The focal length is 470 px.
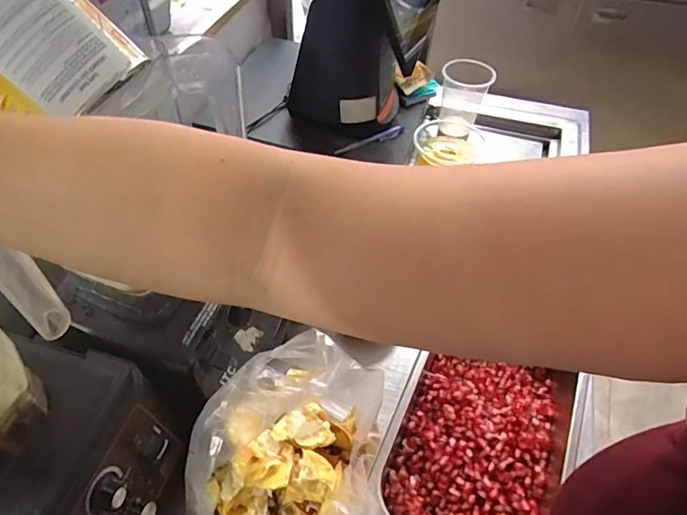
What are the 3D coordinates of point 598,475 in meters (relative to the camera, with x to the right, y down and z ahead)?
(0.145, 0.125, 0.278)

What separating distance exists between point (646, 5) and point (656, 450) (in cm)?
151.2

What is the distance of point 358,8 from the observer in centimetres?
65.8

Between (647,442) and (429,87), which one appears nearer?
(647,442)

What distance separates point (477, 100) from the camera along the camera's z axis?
98.5cm

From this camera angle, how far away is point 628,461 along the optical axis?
0.265 metres

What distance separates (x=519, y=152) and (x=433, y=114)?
0.640 feet

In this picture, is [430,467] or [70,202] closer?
[70,202]

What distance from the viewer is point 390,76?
0.818m

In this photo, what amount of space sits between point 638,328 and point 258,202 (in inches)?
5.86

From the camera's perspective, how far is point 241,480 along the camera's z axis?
0.436 m

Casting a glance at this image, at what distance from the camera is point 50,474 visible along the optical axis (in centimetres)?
35.0

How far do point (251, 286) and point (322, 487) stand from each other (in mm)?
314

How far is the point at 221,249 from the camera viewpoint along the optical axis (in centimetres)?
20.4

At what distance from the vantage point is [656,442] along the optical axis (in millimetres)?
252

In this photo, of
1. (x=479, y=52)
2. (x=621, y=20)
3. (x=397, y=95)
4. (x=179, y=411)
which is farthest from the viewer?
(x=479, y=52)

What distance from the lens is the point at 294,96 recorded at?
0.780 meters

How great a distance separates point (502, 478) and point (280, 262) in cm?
40.3

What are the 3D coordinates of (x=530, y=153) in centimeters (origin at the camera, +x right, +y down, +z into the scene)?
(38.6, -21.6, 100.3)

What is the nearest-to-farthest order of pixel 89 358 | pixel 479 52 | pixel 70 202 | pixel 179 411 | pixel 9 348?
pixel 70 202
pixel 9 348
pixel 89 358
pixel 179 411
pixel 479 52

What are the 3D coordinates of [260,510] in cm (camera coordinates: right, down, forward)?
(-8.0, 24.2, 44.6)

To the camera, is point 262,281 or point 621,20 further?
point 621,20

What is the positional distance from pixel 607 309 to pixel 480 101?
90.6cm
